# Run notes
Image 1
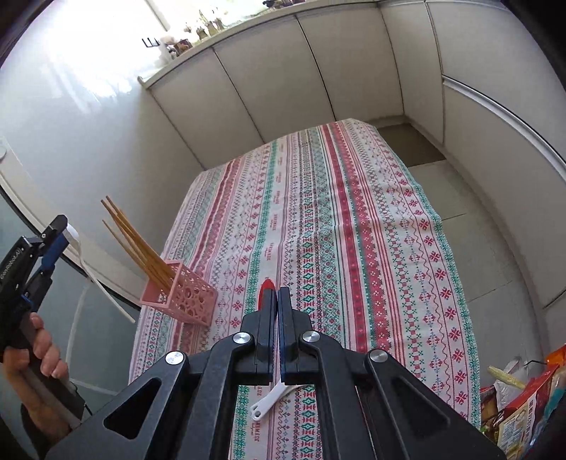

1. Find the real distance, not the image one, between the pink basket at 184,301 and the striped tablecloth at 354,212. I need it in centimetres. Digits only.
31.1
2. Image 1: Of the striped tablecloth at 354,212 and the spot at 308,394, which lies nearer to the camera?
spot at 308,394
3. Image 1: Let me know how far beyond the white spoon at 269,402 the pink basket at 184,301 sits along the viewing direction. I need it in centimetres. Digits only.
6.8
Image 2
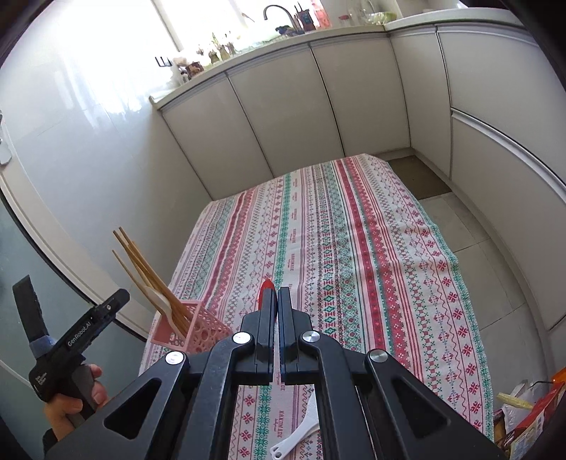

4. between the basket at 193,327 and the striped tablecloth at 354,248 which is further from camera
striped tablecloth
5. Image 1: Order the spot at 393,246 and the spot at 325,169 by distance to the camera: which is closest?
spot at 393,246
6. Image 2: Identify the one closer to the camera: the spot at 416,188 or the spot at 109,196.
spot at 109,196
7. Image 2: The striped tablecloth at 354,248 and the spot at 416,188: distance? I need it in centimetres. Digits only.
75.3
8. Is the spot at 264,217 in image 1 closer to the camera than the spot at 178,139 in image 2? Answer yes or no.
yes
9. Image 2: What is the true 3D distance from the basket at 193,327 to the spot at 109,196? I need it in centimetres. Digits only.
61.5
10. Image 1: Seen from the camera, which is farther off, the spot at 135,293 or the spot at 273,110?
spot at 273,110
